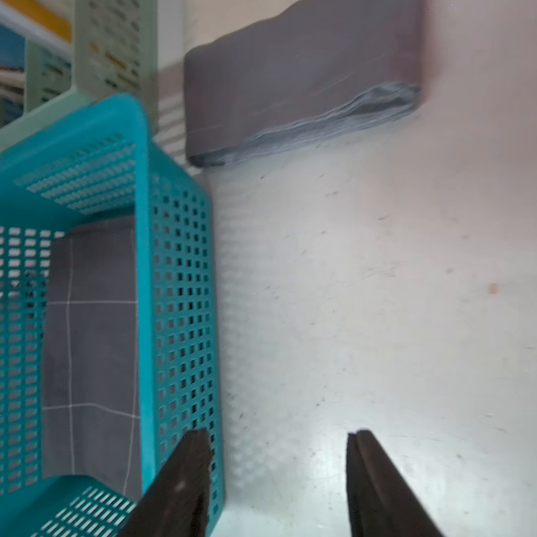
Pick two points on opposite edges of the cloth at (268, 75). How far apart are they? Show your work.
True size ≈ 20.6 cm
Opposite edges: (185, 98), (422, 33)
Size in pixels = √((422 − 185)² + (98 − 33)²) = 246 px
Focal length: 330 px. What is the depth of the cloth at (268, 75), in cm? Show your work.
Distance = focal length × true size / size in pixels = 330 × 20.6 / 246 = 27.6 cm
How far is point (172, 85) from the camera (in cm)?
35.7
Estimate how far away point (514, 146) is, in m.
0.21
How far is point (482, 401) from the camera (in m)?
0.21
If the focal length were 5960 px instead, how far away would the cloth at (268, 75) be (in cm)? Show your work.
Distance = focal length × true size / size in pixels = 5960 × 20.6 / 246 = 499.1 cm
